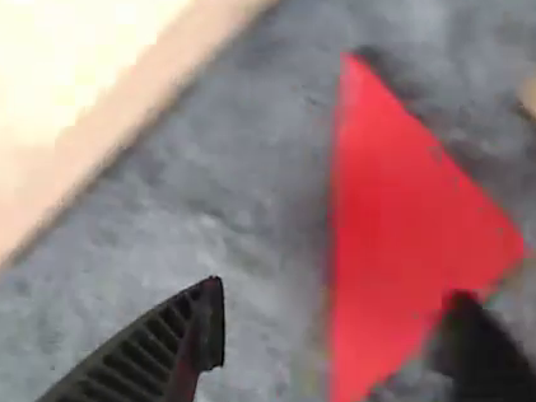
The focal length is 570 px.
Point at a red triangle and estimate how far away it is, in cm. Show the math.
Position in the image: (420, 235)
Edges: (334, 233), (521, 237)
Size in the image = sqrt((521 - 334)**2 + (237 - 233)**2) = 187 px
Physical size ~ 4.7 cm
Depth = focal length * physical size / size in the image = 570 * 4.7 / 187 = 14.3 cm
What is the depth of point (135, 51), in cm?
13.0
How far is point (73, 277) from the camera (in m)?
0.15
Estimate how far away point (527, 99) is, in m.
0.14
